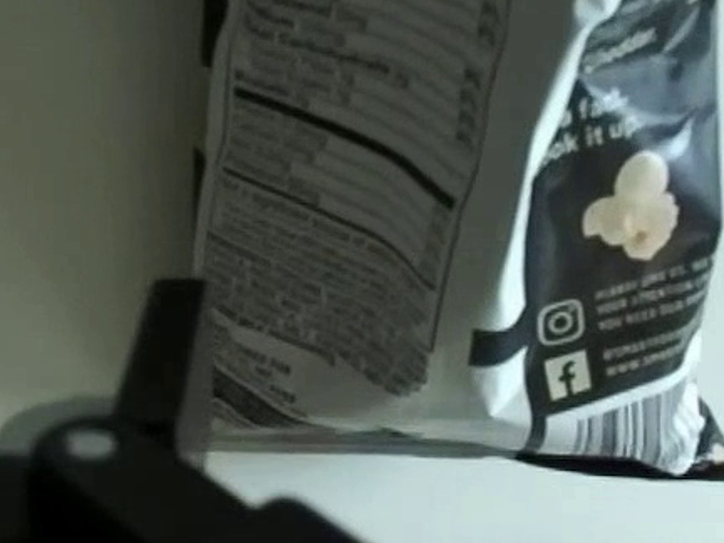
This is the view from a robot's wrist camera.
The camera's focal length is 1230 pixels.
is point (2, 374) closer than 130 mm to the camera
No
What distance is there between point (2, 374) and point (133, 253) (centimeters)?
4 cm
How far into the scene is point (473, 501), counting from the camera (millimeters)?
310 mm
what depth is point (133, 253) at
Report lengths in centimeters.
26 cm
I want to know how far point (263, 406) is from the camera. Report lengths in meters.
0.25 m
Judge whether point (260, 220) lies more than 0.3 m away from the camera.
No
